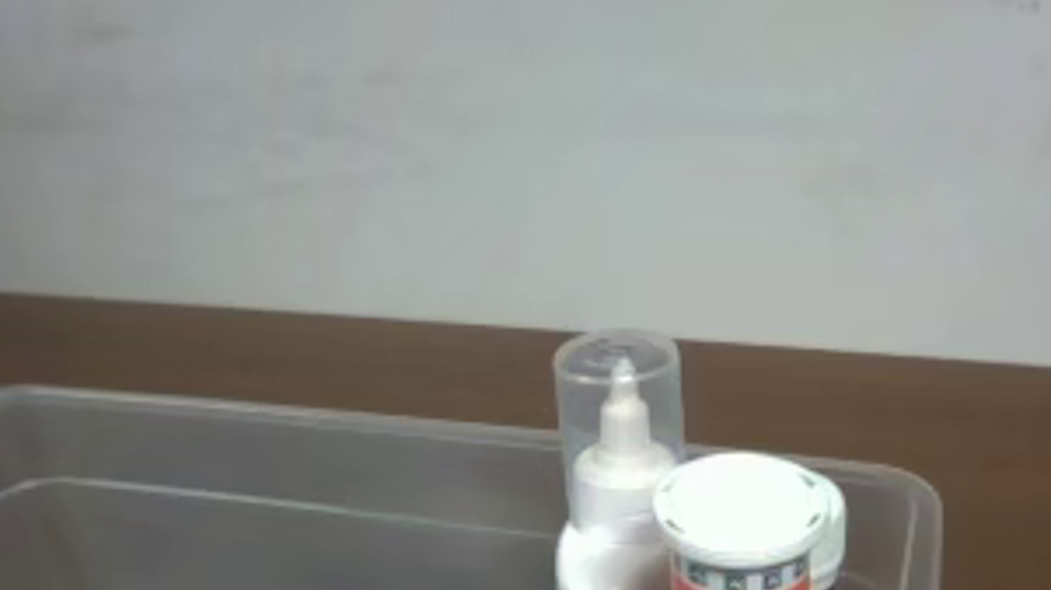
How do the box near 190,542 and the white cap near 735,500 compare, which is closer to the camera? the white cap
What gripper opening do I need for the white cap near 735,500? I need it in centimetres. 3.3 centimetres
